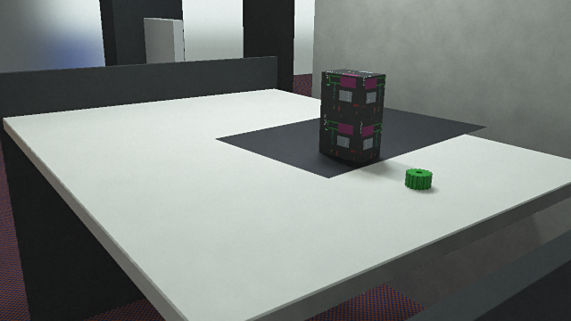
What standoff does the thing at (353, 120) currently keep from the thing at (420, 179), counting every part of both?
11.4 cm

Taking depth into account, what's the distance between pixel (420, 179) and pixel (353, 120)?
17.7 cm

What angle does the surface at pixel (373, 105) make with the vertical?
0°

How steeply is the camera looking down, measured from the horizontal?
18°

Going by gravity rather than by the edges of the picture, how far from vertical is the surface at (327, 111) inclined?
0°

